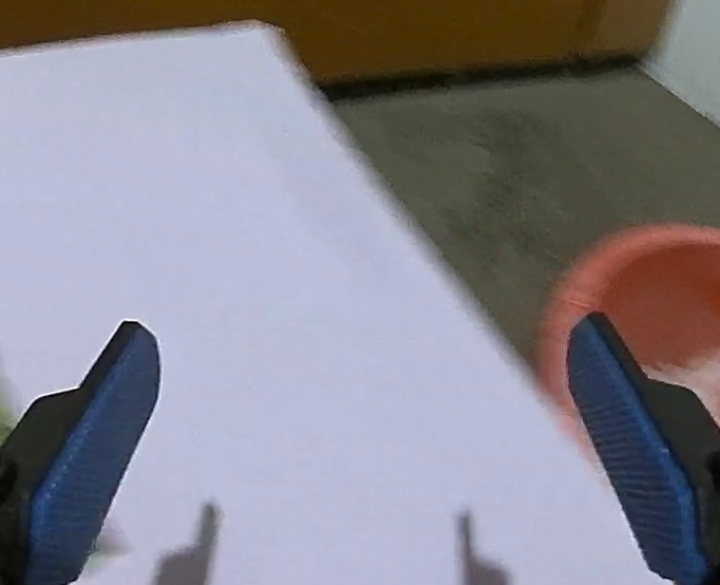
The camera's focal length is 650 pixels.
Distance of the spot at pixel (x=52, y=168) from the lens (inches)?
It's about 12.3 in away.
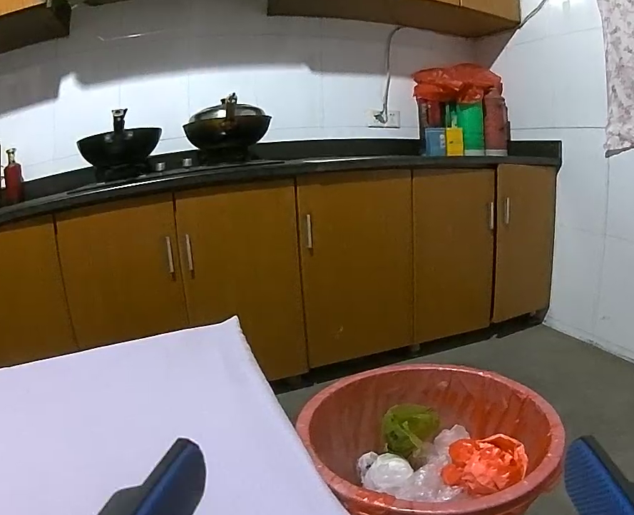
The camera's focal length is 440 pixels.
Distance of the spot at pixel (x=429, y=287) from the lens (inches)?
It's about 62.0 in away.
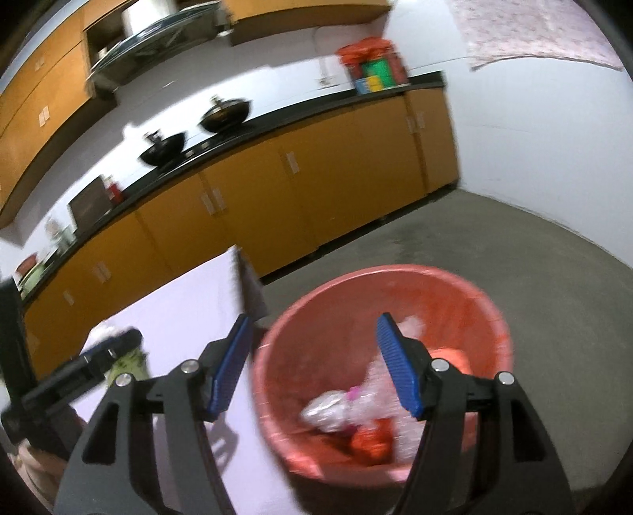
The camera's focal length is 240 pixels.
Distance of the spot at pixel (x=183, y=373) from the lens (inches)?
It's about 2.8 in away.
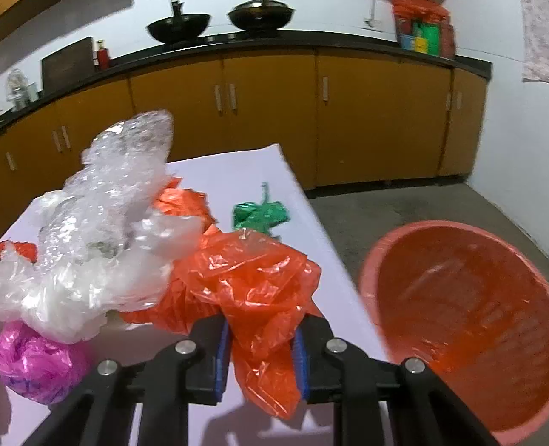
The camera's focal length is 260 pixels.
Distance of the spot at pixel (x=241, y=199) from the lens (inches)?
It's about 13.2 in away.
